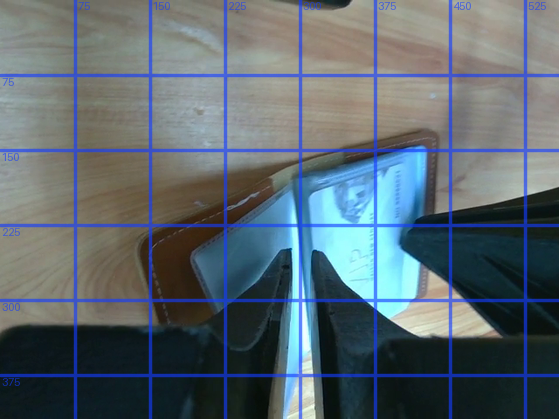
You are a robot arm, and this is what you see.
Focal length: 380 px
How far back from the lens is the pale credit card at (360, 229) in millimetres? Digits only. 172
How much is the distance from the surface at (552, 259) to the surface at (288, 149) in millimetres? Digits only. 112
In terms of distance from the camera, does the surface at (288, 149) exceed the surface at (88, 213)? Yes
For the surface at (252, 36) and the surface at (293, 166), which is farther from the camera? surface at (293, 166)
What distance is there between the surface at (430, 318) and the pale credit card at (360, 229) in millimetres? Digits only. 128
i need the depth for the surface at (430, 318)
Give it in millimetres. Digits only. 257
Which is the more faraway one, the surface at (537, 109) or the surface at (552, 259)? surface at (537, 109)
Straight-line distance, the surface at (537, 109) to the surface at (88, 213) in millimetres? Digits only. 264
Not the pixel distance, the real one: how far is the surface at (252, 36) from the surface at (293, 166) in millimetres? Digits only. 53
